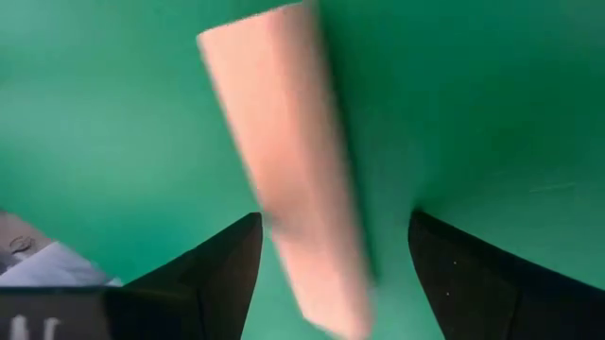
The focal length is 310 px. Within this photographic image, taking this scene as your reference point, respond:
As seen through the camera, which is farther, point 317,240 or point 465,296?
point 317,240

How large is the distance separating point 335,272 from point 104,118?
11.1 cm

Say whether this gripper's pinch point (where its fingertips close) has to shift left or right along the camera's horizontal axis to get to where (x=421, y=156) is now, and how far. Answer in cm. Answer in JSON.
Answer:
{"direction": "right", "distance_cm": 2.5}

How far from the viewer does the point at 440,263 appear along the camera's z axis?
0.273 ft

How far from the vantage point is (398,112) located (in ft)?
0.292

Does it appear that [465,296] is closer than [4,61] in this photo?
Yes

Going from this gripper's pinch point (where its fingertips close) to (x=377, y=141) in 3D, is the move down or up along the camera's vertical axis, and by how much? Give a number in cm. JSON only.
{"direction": "up", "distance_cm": 2.8}

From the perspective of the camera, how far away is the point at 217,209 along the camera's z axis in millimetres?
133

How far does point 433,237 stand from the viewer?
0.283ft

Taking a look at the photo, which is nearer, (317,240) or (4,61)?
(317,240)

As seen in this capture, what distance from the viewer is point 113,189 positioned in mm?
149

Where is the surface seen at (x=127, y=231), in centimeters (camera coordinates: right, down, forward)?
(-9.7, 3.3, 16.7)

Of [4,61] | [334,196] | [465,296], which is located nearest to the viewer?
[465,296]

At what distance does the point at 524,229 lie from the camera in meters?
0.095

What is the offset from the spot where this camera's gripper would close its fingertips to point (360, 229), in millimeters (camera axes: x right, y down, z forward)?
(11, 3, 6)

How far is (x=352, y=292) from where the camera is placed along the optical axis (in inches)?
4.38

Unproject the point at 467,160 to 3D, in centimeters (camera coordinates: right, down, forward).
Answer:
(4.8, -0.4, 8.9)

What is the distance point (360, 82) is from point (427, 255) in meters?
0.054

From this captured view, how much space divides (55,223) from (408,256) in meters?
0.206

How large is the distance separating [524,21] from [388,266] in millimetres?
91

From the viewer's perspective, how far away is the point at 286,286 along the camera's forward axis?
0.490 feet

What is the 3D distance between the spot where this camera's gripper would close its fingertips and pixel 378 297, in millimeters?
49

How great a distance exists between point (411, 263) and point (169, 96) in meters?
0.110

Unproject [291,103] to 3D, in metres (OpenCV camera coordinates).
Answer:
(-0.003, -0.018, 0.080)

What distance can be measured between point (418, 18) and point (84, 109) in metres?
0.131

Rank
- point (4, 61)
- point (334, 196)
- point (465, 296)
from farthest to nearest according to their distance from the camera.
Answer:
point (4, 61) > point (334, 196) > point (465, 296)

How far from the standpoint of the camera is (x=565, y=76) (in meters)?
0.071
